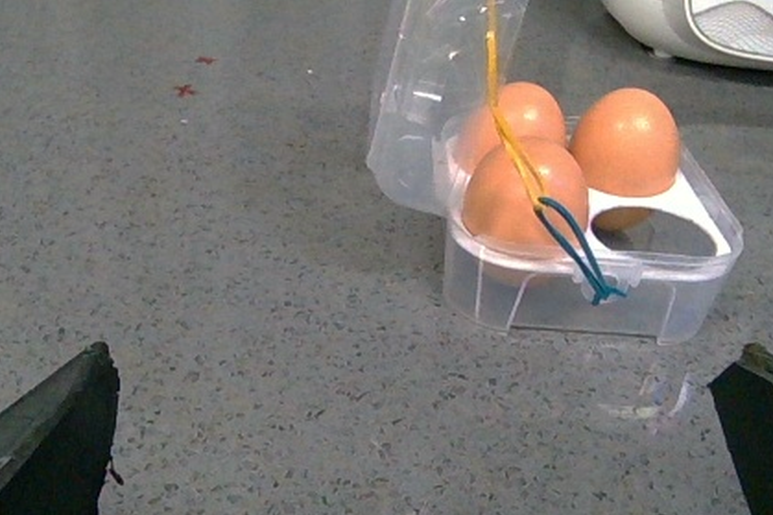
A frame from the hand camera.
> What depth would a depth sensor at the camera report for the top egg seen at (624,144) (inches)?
11.2 inches
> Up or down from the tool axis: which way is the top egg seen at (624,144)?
Down
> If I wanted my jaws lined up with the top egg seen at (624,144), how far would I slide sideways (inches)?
Right by 3.8 inches
